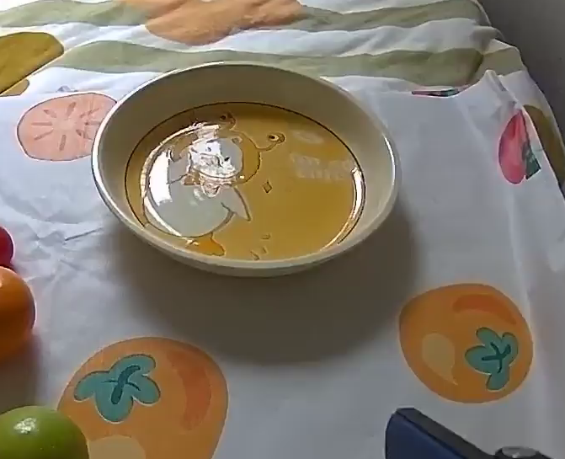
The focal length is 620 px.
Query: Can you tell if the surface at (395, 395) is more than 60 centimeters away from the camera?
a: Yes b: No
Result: b
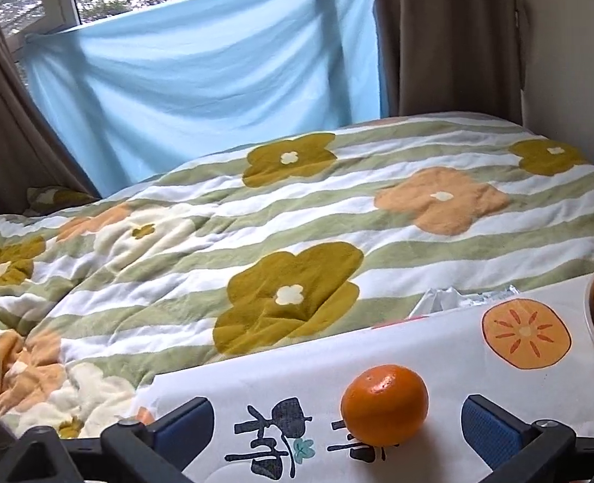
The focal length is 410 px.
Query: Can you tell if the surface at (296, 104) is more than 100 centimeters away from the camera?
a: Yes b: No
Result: a
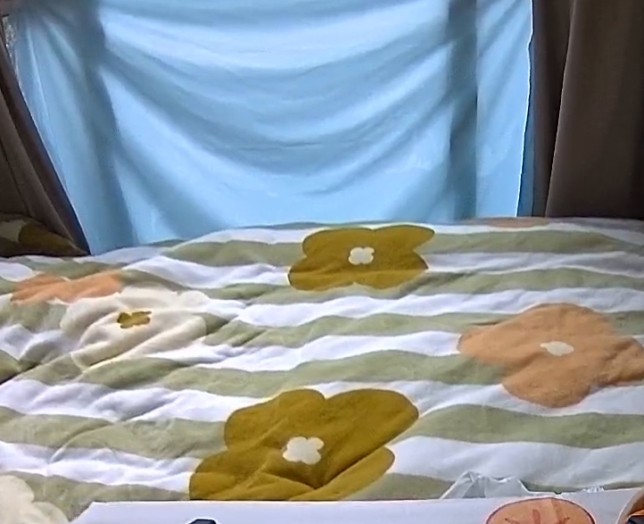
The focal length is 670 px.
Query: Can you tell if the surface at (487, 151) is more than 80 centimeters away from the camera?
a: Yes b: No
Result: a
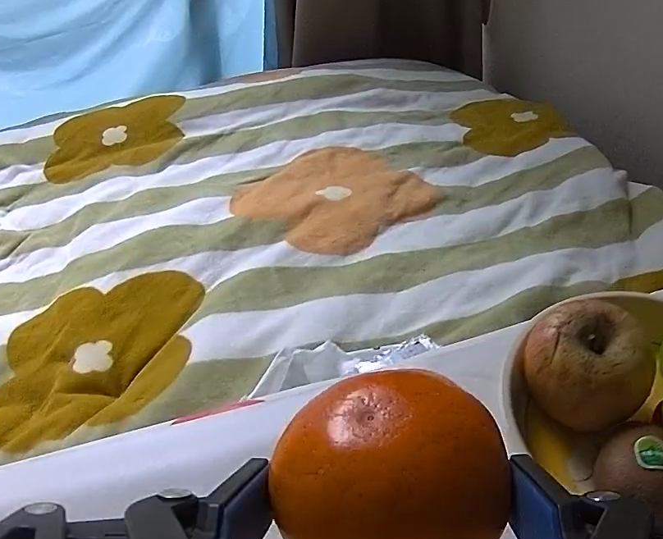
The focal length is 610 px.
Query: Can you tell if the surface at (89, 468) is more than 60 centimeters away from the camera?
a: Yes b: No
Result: b
